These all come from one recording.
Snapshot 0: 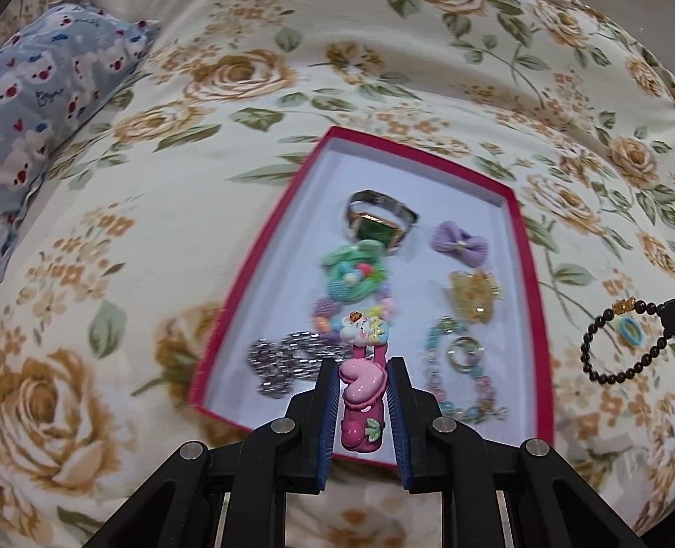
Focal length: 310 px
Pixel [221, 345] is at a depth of 16.4 centimeters.
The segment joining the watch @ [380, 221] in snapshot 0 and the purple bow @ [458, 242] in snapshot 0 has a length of 7.5 centimeters.
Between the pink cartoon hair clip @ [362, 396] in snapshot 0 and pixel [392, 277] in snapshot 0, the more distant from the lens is pixel [392, 277] in snapshot 0.
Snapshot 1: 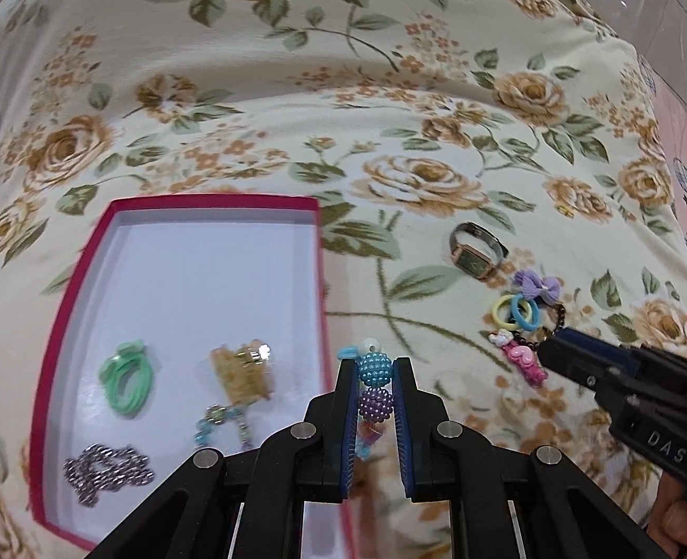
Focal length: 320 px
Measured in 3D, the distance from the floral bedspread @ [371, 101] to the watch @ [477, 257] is 34.1 centimeters.
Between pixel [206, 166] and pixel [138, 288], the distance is 19.3 centimeters.
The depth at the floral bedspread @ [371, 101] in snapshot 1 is 46.8 centimeters.
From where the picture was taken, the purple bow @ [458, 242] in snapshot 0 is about 24.6 centimeters away.
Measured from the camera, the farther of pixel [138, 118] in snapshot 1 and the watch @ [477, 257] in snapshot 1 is pixel [138, 118] in snapshot 1.
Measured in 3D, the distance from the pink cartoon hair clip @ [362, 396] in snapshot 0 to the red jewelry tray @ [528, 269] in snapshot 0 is 20.5 centimeters.
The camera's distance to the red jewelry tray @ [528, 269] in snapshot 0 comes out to 23.3 centimeters.
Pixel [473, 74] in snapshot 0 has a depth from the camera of 43.3 centimeters.
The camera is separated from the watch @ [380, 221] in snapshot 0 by 22.6 centimeters.
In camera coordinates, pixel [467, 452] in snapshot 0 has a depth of 6.3 centimeters.
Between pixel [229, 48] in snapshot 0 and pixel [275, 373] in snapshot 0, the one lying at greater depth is pixel [229, 48] in snapshot 0.
